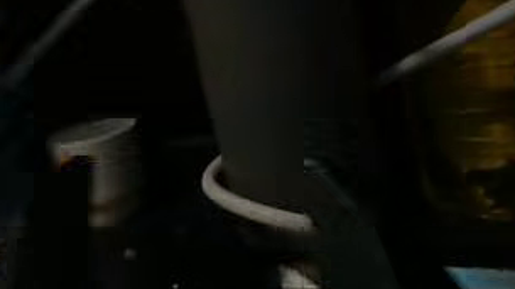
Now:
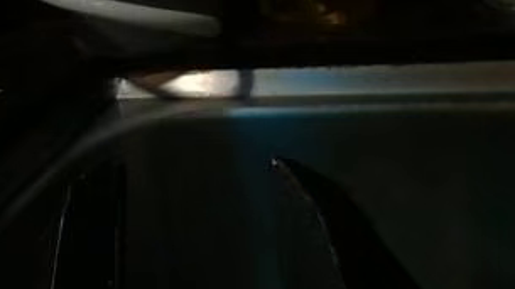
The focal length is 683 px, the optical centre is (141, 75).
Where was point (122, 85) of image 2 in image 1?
[287, 273]
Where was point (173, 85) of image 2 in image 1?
hidden
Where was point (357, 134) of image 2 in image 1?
out of view
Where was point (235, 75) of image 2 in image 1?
hidden
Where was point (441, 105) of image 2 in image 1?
out of view
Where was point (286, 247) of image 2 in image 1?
on the gripper
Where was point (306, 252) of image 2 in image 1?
on the gripper
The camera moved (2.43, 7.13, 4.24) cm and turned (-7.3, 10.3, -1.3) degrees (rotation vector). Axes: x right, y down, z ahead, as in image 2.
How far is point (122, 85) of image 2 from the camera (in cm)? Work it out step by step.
Match in image 1: (287, 273)
Lens distortion: small
Corrected for the turn = (287, 273) rotated by (7.3, -10.3, 1.3) degrees = (156, 180)
Shift in y = 180 - 85 = 95 px
Pixels from centre = 180 - 75 = 105 px
Depth = (focal length * move down - pixels from centre * move ahead) / shift = (683 * 7.13 - 105 * 4.24) / 95 = (4869.79 - 445.2) / 95 = 4424.59 / 95 = 46.6 cm
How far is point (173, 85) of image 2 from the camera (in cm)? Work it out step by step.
Match in image 1: hidden, so can't triangulate
Depth: about 44.1 cm
